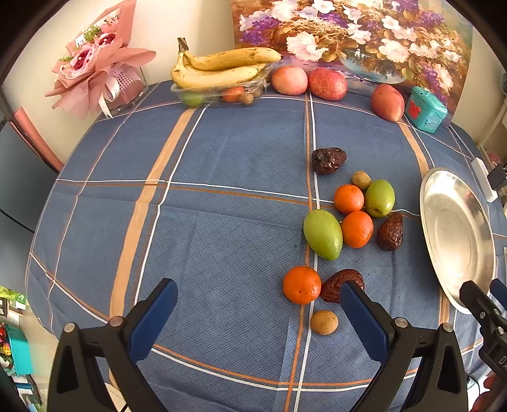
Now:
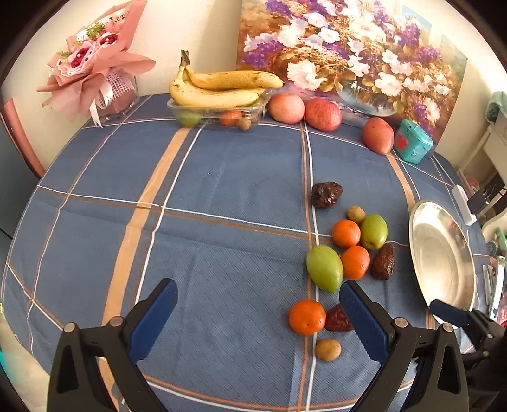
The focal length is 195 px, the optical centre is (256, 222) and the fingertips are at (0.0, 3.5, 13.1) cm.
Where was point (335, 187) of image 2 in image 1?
[337, 152]
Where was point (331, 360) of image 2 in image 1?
[327, 333]
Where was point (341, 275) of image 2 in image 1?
[340, 241]
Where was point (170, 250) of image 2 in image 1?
[173, 220]
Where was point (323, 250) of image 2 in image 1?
[319, 214]
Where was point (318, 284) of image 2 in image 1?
[316, 251]
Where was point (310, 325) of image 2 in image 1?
[302, 292]
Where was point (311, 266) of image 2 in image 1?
[308, 232]
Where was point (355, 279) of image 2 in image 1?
[357, 247]
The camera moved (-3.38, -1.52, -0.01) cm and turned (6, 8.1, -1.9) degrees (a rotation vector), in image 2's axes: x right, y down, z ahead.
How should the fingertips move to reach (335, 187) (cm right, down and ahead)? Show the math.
Same point in image 1: (337, 152)
Lens distortion: too large to triangulate
Depth ≈ 25.0 cm
Right of the camera ≈ 10.8 cm
Down from the camera ≈ -4.8 cm
Offset = (right, down, depth) - fingertips = (10.8, -4.8, 25.0) - (0.0, 3.5, 13.1) = (10.8, -8.3, 11.9) cm
Between the fingers? no
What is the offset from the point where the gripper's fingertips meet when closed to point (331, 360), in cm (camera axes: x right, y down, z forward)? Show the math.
Same point in image 1: (327, 333)
Lens distortion: too large to triangulate
Depth ≈ 14.9 cm
Right of the camera ≈ 7.5 cm
Down from the camera ≈ 13.8 cm
Offset = (right, down, depth) - fingertips = (7.5, 13.8, 14.9) - (0.0, 3.5, 13.1) = (7.5, 10.3, 1.8) cm
Between the fingers? no
